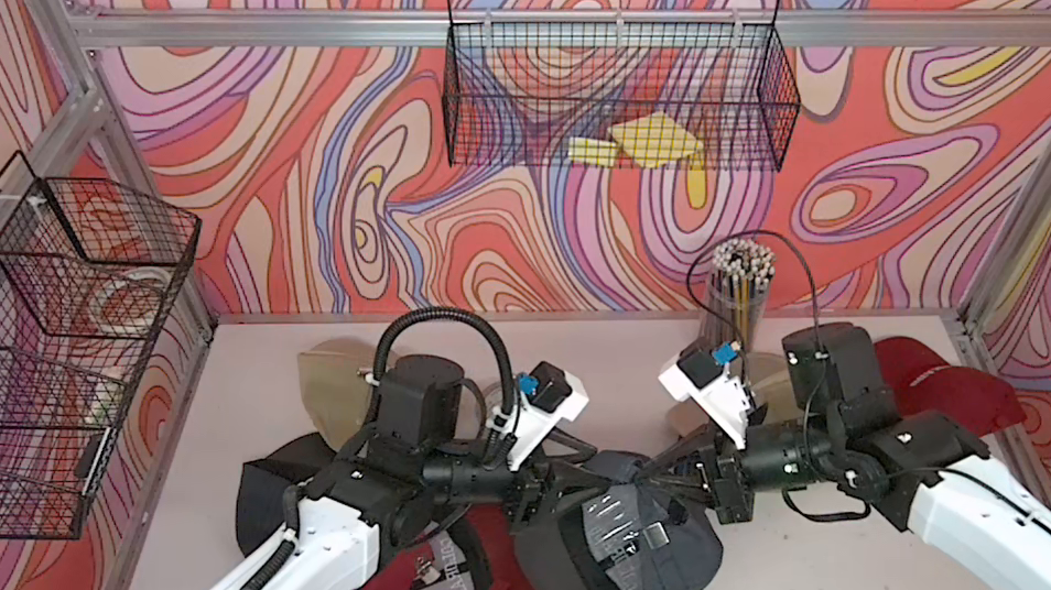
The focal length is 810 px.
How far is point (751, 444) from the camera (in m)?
0.674
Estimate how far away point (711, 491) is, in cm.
69.9
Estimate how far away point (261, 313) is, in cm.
125.8
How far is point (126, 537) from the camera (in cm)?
104.5
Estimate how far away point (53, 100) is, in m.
0.912
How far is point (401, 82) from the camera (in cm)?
98.8
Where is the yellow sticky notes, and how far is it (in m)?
(652, 139), 0.925 m
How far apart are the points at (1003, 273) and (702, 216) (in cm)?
45.6
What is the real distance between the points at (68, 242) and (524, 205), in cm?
55.8
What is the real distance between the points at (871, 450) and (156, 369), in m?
0.977
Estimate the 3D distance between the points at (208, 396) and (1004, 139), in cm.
114.2
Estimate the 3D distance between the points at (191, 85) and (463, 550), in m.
0.652
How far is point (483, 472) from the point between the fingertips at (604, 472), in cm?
12.9
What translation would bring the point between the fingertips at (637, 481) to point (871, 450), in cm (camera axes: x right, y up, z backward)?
15.2, 3.9, 15.6
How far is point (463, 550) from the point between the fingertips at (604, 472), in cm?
25.9
